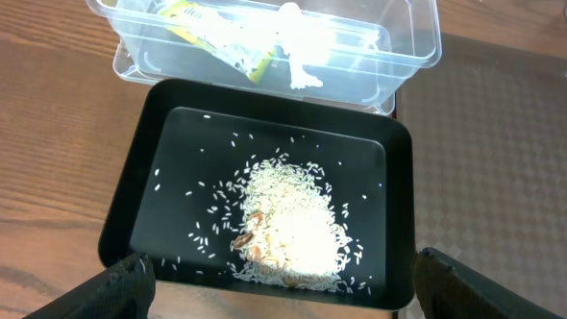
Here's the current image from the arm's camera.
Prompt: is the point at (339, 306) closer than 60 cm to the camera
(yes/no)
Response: yes

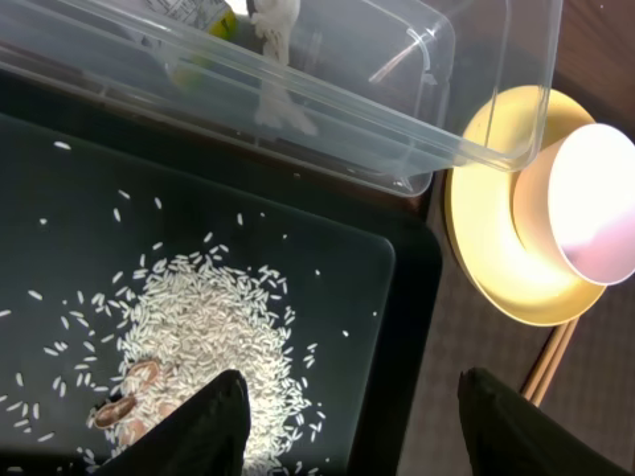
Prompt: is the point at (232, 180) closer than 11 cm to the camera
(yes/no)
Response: no

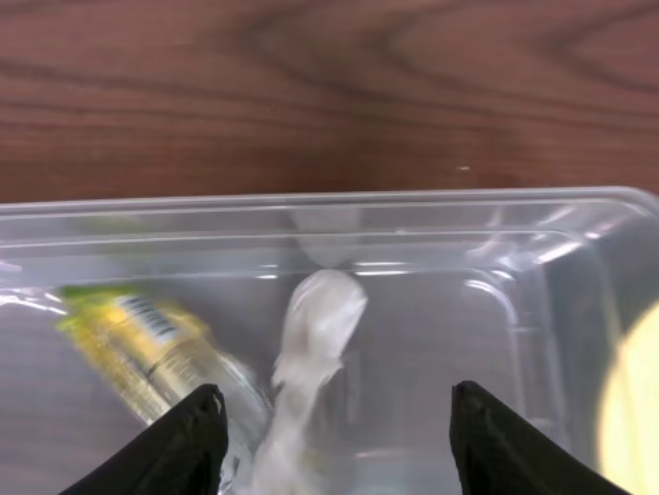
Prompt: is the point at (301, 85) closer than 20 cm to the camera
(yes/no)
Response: no

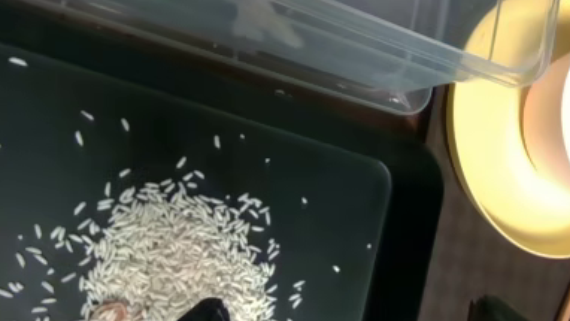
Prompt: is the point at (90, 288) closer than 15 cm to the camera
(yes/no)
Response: no

